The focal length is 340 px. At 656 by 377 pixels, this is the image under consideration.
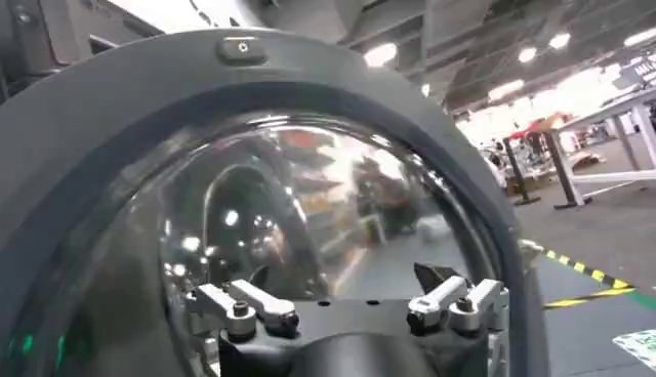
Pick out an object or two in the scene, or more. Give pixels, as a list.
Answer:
- door (123, 113)

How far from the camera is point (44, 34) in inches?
14.66

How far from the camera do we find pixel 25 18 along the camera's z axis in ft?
1.204
